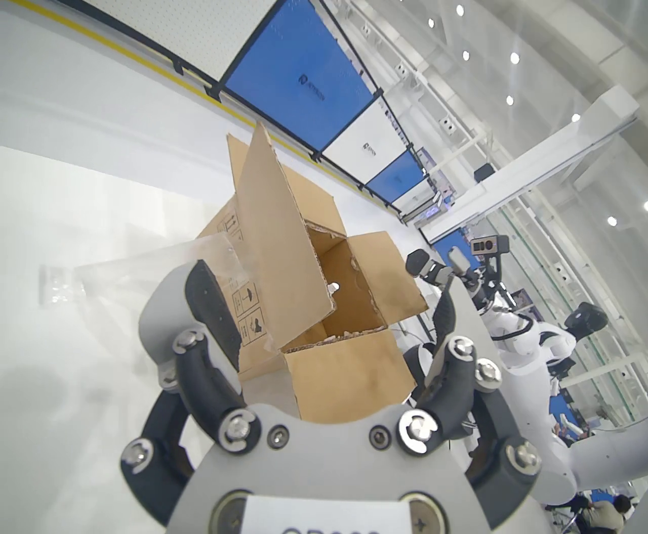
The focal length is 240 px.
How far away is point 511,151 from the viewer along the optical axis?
23.323 feet

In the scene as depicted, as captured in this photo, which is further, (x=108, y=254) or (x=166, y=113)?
(x=166, y=113)

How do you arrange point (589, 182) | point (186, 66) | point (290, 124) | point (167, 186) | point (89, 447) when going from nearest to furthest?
point (89, 447) → point (167, 186) → point (186, 66) → point (290, 124) → point (589, 182)

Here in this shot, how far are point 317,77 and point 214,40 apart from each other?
0.987m

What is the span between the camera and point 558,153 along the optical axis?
568.9 centimetres

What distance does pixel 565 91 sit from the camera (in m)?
5.562

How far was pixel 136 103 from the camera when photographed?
1326mm

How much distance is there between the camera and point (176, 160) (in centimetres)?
136.5

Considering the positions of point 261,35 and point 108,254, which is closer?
point 108,254

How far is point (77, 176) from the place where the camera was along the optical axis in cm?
34.1

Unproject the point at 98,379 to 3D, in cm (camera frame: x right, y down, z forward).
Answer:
(-26.2, 12.7, 25.5)

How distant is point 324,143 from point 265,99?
3.399 feet

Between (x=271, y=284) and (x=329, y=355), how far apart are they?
127mm

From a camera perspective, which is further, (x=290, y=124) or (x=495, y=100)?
(x=495, y=100)

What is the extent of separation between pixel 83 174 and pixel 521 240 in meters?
9.558

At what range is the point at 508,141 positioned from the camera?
714.8 cm

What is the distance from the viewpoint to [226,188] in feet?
5.223

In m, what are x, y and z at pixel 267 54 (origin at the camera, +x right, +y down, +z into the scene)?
(-0.536, -1.826, 1.978)

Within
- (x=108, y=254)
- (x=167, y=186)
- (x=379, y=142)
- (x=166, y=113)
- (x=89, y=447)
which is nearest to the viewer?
(x=89, y=447)

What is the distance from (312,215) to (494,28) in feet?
33.984

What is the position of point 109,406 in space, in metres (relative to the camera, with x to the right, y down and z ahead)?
(-0.246, 0.155, 0.251)

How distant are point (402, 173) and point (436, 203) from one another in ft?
8.381

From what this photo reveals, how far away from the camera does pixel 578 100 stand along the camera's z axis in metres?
5.375
